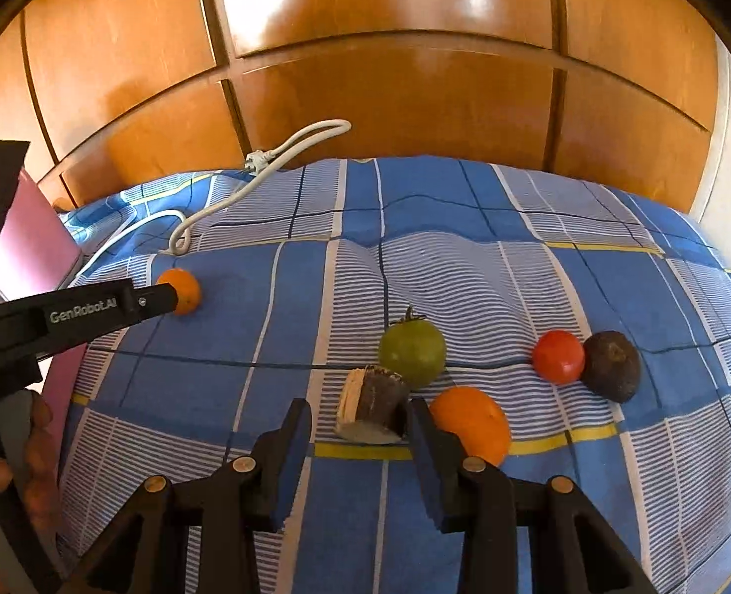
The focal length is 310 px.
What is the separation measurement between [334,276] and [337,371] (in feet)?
0.223

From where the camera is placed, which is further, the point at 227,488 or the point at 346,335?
the point at 346,335

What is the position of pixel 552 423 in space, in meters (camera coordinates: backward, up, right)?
(-0.122, -0.061, 0.094)

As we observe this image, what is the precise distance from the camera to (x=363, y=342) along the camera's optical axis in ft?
0.554

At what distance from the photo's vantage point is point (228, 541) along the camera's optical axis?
4.4cm

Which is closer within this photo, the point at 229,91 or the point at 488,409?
the point at 488,409

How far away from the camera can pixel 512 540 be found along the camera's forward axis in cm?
4.4

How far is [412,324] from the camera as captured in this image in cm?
14.2

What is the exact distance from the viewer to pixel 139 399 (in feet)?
0.488

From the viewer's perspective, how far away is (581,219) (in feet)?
0.786

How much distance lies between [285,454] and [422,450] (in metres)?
0.043

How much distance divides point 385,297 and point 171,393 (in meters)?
0.146

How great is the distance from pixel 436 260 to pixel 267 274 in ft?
0.380

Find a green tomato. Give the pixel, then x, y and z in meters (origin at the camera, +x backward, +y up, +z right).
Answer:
[413,353], at (-0.135, -0.025, 0.022)

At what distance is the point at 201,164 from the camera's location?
13.41 inches

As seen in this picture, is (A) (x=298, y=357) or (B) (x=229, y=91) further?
(B) (x=229, y=91)

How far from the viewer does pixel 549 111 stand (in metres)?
0.275

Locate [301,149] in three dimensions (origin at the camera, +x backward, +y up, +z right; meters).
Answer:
(-0.190, 0.102, -0.043)

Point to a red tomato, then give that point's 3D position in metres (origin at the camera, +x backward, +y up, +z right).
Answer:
(558, 357), at (-0.130, -0.028, 0.098)

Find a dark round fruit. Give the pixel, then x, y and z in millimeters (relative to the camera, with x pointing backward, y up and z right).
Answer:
(612,367), at (-119, -33, 131)
